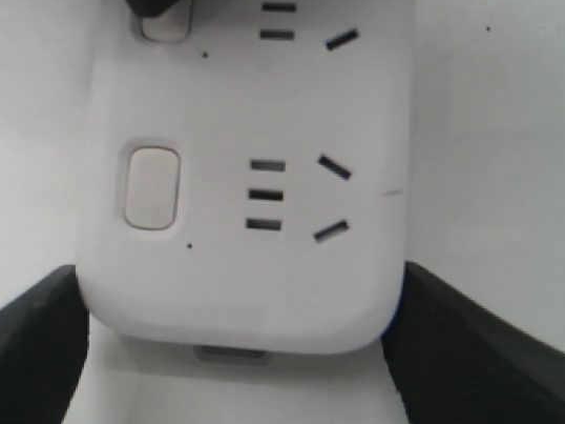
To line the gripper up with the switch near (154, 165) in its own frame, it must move 3.6 centimetres up.
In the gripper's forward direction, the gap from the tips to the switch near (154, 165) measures 0.7 centimetres.
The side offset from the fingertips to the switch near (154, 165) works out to 1.9 centimetres to the left.
